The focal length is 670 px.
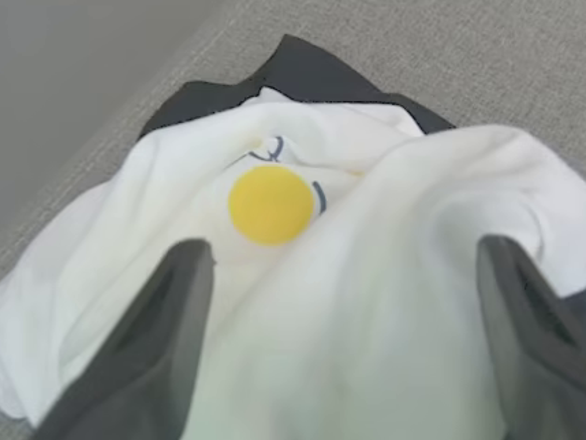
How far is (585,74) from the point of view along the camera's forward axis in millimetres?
270

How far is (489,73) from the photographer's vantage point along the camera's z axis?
0.271 m

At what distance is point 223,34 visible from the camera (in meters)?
0.282

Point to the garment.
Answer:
(323, 401)

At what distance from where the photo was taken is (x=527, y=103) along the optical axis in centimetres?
26.4

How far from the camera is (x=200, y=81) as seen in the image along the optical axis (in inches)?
10.68

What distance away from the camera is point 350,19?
0.283m
